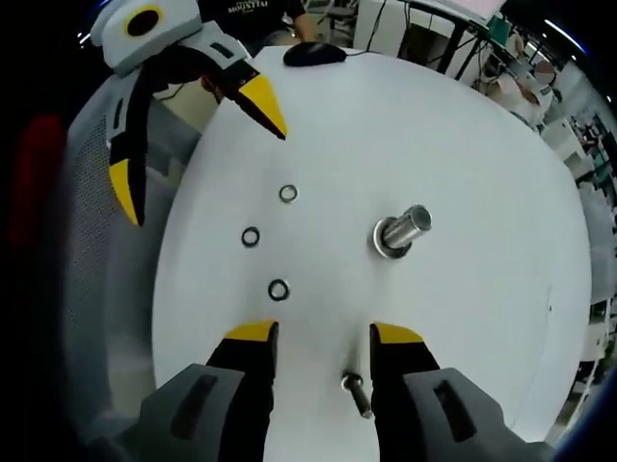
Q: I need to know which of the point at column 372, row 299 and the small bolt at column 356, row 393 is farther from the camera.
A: point at column 372, row 299
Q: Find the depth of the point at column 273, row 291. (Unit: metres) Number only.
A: 0.17
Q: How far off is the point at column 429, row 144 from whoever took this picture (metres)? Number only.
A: 0.22
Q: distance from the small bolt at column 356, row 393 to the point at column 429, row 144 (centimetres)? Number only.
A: 28
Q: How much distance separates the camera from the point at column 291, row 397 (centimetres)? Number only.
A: 14
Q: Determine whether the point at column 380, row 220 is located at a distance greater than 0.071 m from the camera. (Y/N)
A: Y.
